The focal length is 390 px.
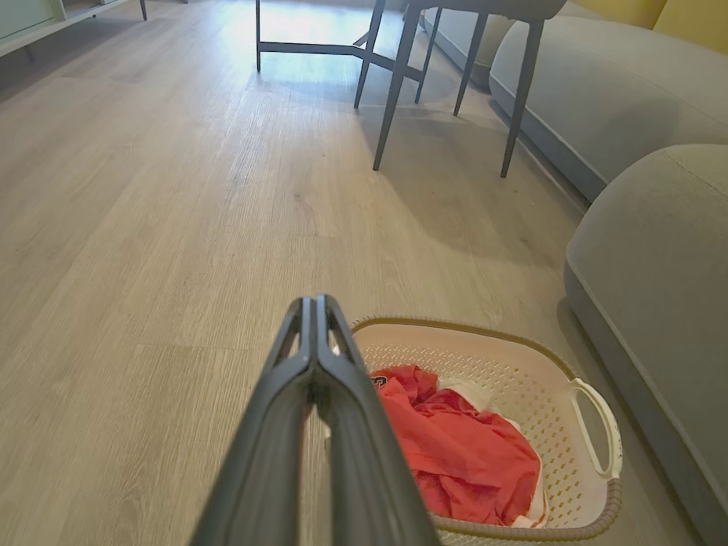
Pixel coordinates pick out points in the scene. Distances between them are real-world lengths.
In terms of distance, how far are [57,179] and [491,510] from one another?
112.7cm

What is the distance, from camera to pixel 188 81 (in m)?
1.41

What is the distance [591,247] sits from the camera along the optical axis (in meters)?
0.66

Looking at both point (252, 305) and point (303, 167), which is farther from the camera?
point (303, 167)

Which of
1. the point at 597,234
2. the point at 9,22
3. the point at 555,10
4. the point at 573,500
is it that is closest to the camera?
the point at 573,500

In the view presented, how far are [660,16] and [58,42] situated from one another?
2.63 m

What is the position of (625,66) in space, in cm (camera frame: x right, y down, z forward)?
(65.1, -51.6, 97.5)

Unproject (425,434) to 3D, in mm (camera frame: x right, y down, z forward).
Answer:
(71, 191, 469)

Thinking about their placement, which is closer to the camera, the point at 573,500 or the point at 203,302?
the point at 573,500

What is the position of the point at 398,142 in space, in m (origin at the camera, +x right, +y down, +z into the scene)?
(0.109, -0.429, 1.248)

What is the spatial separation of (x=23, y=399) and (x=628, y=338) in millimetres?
874

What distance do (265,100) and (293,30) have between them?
0.99 m

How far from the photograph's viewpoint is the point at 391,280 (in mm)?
788

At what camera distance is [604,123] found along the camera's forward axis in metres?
1.00

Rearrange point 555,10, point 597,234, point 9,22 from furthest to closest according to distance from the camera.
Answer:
point 9,22 > point 555,10 > point 597,234

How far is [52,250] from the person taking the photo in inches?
28.00

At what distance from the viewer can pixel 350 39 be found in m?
2.00

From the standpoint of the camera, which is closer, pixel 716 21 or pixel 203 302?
pixel 203 302

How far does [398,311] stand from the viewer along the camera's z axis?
0.73 meters

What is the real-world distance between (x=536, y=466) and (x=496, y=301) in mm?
357

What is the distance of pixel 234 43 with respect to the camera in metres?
1.83

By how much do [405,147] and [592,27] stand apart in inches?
26.65

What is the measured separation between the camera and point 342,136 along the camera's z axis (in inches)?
48.81
